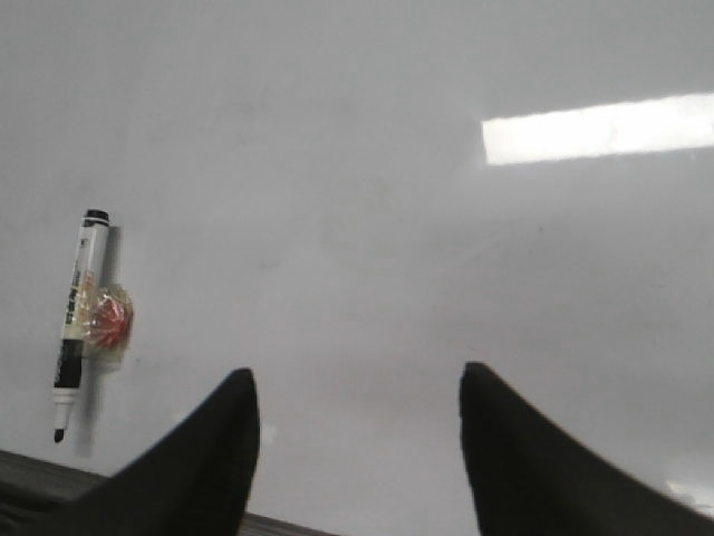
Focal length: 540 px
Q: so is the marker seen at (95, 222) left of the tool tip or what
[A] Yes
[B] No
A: A
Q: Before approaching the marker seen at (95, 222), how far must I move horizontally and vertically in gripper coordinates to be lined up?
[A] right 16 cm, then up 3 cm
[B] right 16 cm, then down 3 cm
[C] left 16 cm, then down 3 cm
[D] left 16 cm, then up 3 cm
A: C
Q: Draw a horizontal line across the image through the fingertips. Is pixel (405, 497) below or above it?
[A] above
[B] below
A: B
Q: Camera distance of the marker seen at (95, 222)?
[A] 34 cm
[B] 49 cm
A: A
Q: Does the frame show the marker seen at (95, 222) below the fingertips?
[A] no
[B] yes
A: A
